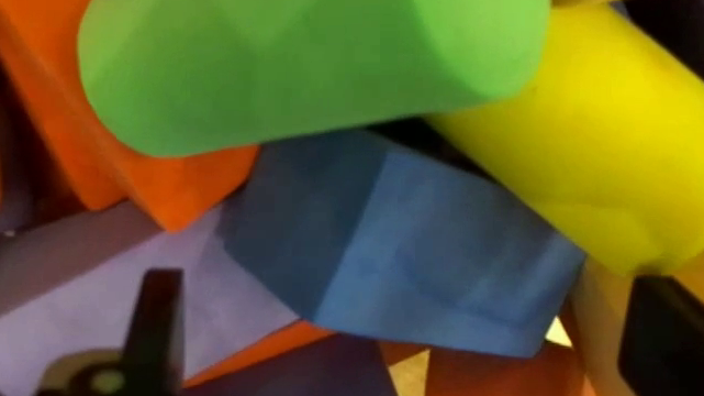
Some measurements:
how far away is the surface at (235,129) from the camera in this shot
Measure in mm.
approx. 134 millimetres
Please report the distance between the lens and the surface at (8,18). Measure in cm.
approx. 14.3 centimetres
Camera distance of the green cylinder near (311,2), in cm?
approx. 10.9 centimetres
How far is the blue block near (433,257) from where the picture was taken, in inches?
approx. 6.5 inches
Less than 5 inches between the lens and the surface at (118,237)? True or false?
false
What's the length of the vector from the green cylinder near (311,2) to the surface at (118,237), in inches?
approx. 3.6 inches
